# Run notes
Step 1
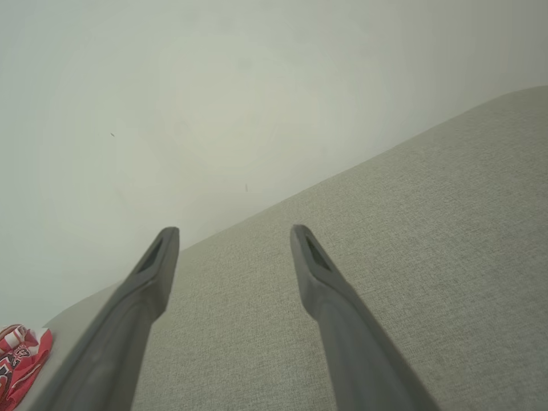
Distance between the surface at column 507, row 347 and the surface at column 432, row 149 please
279 mm.
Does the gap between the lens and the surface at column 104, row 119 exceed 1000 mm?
No.
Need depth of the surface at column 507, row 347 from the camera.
162 mm.
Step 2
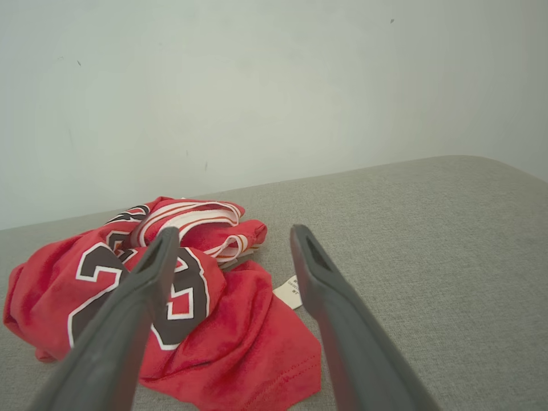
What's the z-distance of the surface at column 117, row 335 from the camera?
61 mm.
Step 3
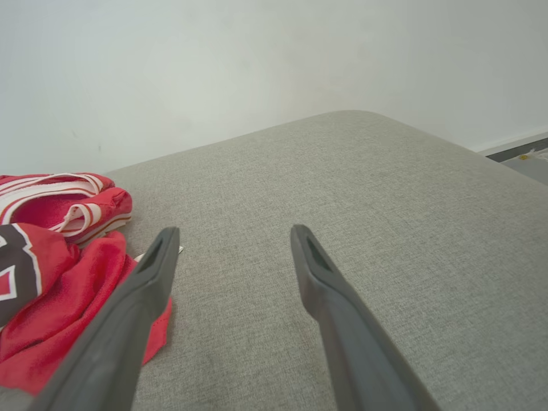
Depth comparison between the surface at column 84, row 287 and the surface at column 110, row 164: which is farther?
The surface at column 110, row 164.
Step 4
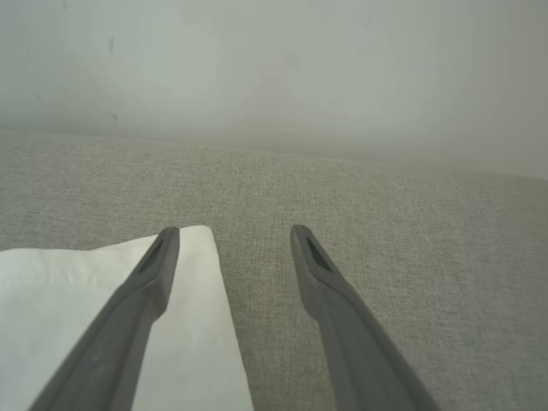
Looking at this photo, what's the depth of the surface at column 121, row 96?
315 mm.
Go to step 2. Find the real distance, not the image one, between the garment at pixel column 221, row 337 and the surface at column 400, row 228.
216 mm.
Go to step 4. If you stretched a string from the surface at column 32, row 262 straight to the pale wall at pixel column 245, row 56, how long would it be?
249 mm.
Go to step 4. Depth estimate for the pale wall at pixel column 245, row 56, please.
279 mm.
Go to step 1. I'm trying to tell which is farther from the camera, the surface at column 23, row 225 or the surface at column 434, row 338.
The surface at column 23, row 225.
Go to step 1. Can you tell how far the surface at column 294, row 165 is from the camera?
614 mm.
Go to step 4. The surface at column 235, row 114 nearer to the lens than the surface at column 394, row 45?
No.
